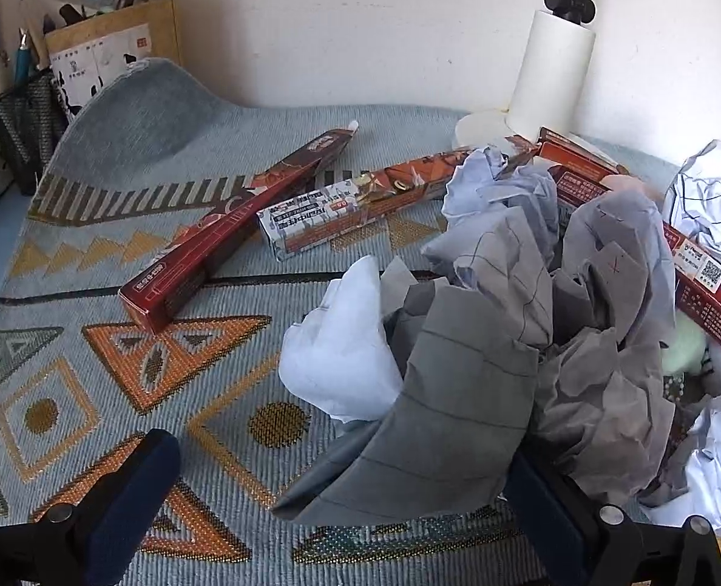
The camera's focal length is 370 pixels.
Operator: Estimate the camera's range to the point at 412,189. (in inches) Round it. Digits only.
Robot: 7
Operator: Which object lies further away from the lens, the point at 78,257 or the point at 385,20?
Robot: point at 385,20
Operator: How far into the scene is the point at 45,260, counting from the camera? (in inches) Round it. Digits only.
Robot: 6
Operator: Are the camera and the point at 77,539 separated by more than 1.2 inches?
Robot: Yes
Operator: Pick the nearer of the point at 542,455 and the point at 165,54.
Robot: point at 542,455
Operator: How far is the point at 77,539 located from the point at 412,189? (in inches) Round it. Digits only.
Robot: 7
